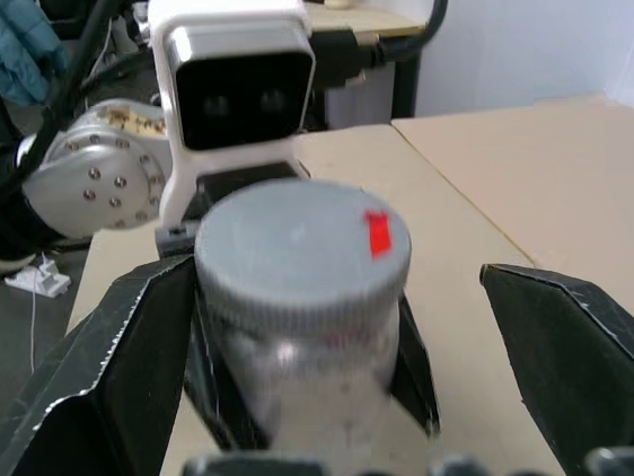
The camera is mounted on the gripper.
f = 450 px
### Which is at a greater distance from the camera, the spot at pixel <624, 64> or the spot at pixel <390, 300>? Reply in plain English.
That would be the spot at pixel <624, 64>.

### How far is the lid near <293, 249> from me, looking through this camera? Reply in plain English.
It's 3.5 inches away.

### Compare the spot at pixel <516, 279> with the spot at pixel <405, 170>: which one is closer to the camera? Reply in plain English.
the spot at pixel <516, 279>

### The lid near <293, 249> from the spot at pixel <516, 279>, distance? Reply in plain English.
Just about 1.8 inches.

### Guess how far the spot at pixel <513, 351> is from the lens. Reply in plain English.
About 3.5 inches.

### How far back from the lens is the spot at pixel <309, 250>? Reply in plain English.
Approximately 3.5 inches.

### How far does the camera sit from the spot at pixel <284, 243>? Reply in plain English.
Approximately 3.6 inches.

